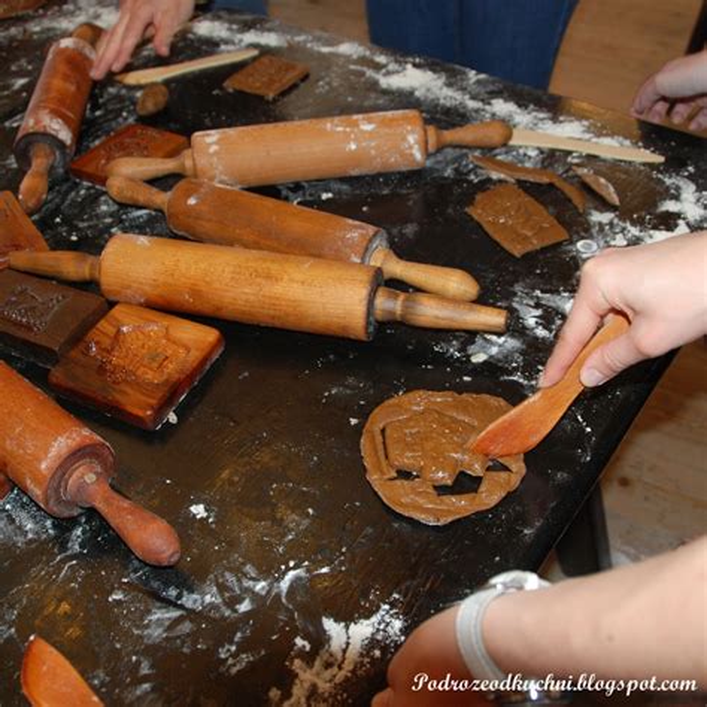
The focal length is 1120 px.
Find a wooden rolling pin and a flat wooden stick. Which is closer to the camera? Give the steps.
Wooden rolling pin: pixel (258, 287), depth ~ 89.8 cm
Flat wooden stick: pixel (583, 146), depth ~ 108.0 cm
Compare the depths: 89.8 < 108.0
Closer to the camera: wooden rolling pin
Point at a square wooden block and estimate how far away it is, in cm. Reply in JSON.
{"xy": [137, 364], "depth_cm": 88.3}
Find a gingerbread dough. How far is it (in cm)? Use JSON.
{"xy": [434, 454], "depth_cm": 82.6}
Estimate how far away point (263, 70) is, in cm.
123.9
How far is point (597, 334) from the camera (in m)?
0.82
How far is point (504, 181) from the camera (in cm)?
106.4
